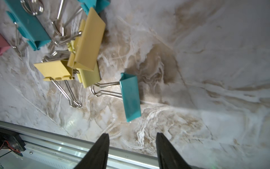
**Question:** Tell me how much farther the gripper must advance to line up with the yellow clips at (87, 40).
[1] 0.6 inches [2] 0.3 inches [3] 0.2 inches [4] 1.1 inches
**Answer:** [4]

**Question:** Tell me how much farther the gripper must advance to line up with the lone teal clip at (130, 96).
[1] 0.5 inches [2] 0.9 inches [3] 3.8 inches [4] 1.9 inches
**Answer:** [2]

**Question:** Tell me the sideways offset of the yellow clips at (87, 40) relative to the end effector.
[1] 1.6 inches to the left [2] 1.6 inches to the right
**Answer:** [1]

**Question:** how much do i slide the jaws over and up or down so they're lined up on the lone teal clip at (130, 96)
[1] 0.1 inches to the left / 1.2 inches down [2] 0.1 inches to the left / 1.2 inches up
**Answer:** [2]

